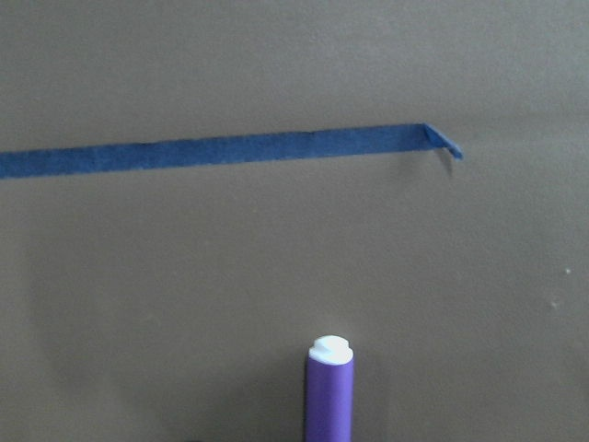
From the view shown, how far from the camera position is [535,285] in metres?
0.157

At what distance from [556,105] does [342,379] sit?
12.5cm

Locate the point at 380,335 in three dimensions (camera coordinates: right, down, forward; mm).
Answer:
(31, 43, 158)

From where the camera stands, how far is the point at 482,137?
156 millimetres

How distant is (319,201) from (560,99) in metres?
0.096

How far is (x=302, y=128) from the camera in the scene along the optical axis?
0.515 feet

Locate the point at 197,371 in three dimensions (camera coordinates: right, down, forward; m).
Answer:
(-0.037, 0.057, 0.159)

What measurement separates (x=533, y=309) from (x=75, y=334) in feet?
0.558

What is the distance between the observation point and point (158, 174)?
15.8 cm

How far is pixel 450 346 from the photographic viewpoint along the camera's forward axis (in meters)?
0.157

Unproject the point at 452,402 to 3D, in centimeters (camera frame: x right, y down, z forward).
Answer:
(5.8, 6.8, 15.8)

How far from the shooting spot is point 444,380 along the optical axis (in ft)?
0.517

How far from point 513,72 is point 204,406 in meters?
0.168

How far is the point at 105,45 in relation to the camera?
0.516ft

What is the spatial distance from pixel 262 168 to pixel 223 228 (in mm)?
27

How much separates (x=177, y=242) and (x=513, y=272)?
4.90 inches

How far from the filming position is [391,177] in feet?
0.514

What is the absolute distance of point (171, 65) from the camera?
157 mm
